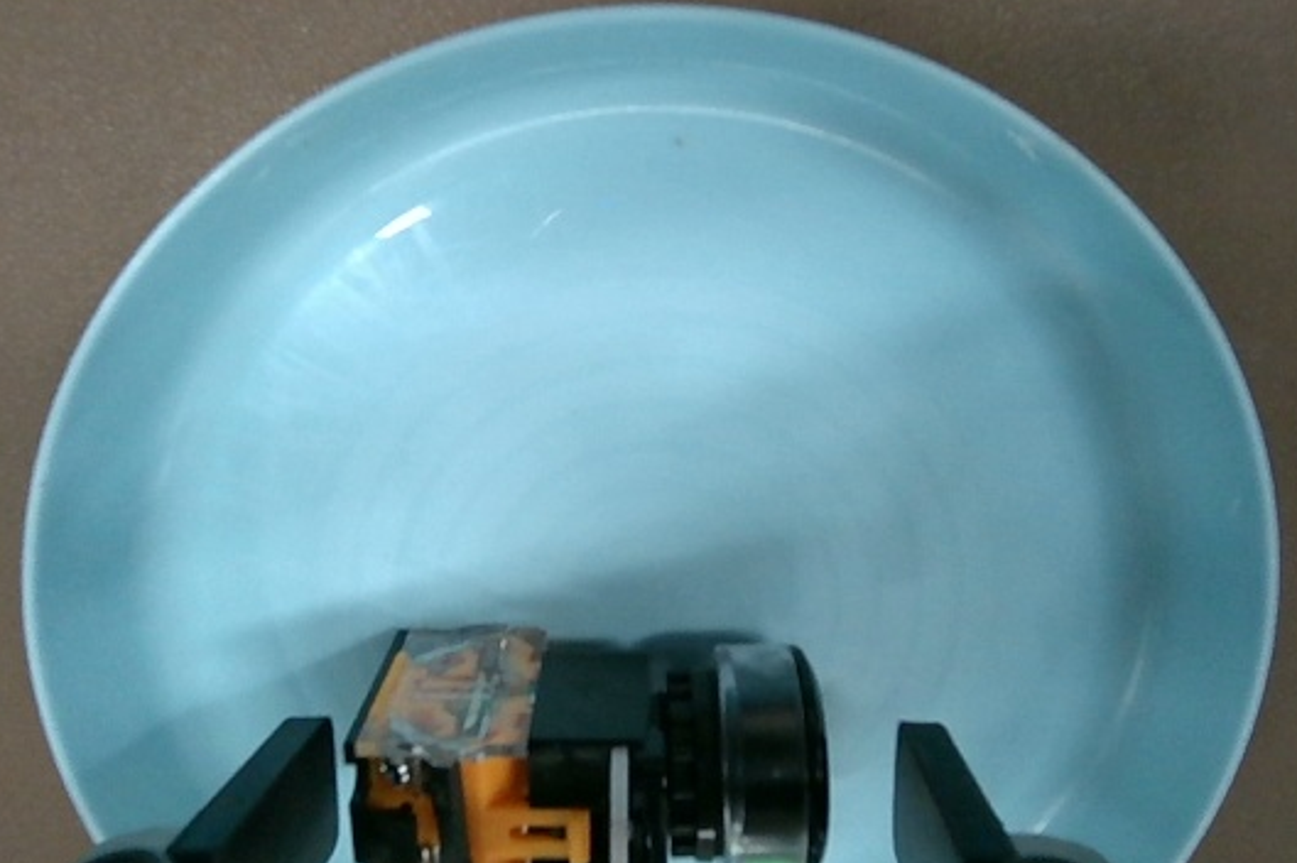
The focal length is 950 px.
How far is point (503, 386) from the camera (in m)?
0.145
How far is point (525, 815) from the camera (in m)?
0.129
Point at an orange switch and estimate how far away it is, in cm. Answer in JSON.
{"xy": [516, 785], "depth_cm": 13.0}
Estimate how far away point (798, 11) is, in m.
0.136
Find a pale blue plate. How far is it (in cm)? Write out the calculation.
Pixel: (668, 285)
Endpoints: (30, 500), (1273, 500)
Size in the image = 1273 - 30 = 1243 px
Physical size ~ 17.6 cm
Depth = focal length * physical size / size in the image = 950 * 17.6 / 1243 = 13.5 cm
